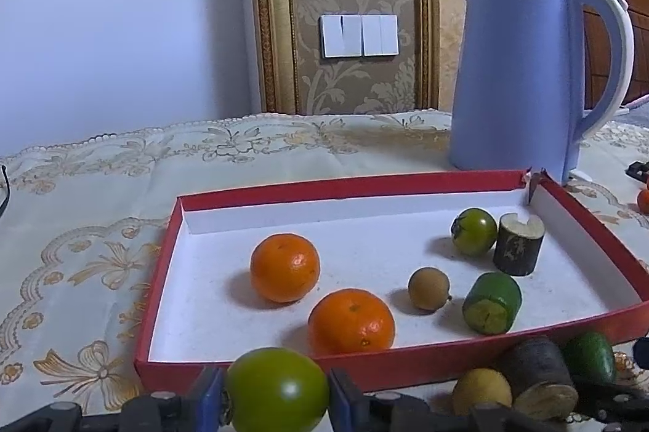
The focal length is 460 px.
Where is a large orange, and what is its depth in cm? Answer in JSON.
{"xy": [350, 320], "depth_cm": 22.4}
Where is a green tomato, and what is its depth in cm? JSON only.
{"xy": [278, 389], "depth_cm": 12.8}
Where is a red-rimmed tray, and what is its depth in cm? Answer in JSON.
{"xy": [374, 231], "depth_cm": 35.1}
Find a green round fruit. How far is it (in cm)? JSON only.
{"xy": [473, 231], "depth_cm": 30.1}
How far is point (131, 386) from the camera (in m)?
0.234
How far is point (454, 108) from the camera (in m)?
0.457
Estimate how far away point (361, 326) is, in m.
0.223
